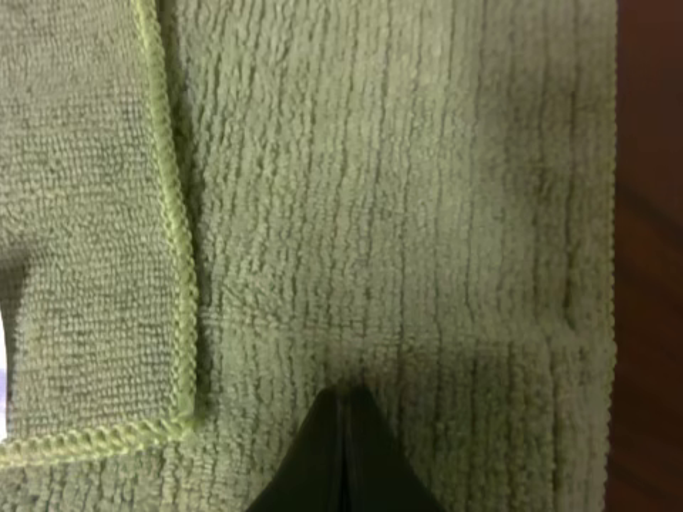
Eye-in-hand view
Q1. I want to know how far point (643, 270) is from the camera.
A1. 107 millimeters

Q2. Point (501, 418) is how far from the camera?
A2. 98 millimeters

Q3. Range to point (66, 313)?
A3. 97 millimeters

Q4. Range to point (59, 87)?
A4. 103 millimeters

